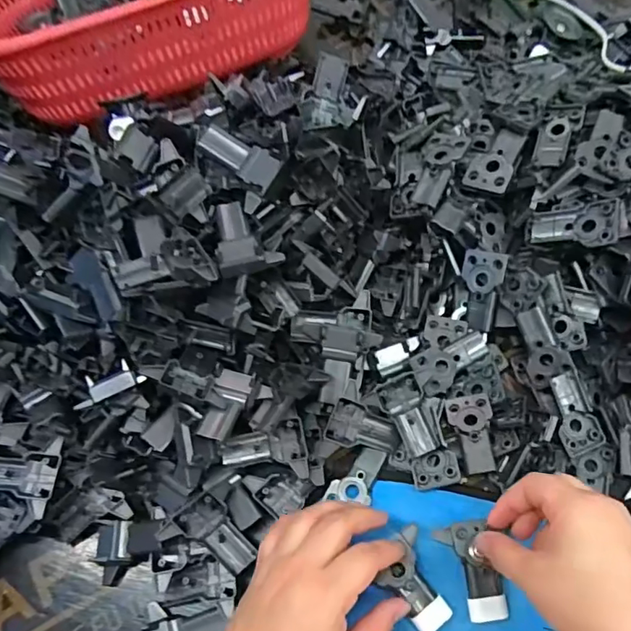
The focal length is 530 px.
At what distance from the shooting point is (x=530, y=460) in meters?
0.364

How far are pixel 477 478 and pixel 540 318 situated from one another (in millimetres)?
129

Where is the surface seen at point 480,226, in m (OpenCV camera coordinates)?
(0.128, -0.064, 0.411)

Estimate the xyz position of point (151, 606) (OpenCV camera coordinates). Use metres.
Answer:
(-0.112, 0.203, 0.351)

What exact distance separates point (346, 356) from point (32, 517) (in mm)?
248

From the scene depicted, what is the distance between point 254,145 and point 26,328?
0.723 ft

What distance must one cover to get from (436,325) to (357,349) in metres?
0.070

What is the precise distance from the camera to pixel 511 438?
14.52 inches

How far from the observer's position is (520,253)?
0.429m

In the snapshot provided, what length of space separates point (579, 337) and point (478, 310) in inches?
3.03

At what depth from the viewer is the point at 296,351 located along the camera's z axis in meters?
0.422

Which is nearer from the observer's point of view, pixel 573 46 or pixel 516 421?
pixel 516 421

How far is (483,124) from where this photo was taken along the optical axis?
0.443 meters

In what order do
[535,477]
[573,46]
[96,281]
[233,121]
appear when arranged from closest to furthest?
[535,477], [96,281], [233,121], [573,46]

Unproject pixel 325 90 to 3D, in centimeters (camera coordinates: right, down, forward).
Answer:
(1.2, -17.0, 45.7)

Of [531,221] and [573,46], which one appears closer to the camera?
[531,221]

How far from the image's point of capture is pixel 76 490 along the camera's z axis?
394 mm

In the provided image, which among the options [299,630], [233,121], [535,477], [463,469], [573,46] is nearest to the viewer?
[299,630]

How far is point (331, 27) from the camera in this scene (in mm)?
646

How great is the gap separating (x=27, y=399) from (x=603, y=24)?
24.73 inches

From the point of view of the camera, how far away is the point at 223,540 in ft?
1.145

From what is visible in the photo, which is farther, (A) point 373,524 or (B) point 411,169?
(B) point 411,169

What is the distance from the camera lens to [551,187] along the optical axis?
0.394 m
